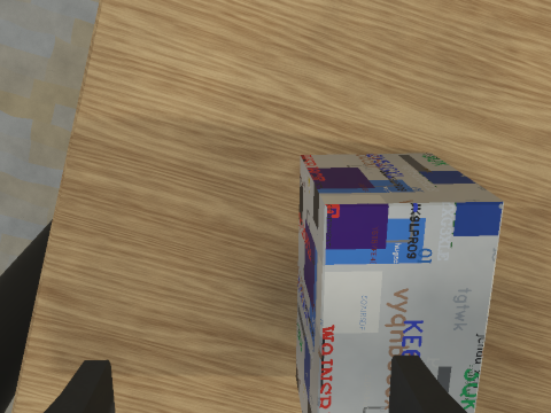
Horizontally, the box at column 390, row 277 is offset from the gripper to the right.
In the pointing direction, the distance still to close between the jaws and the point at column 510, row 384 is 17 centimetres.
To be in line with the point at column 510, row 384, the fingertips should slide 15 centimetres right.
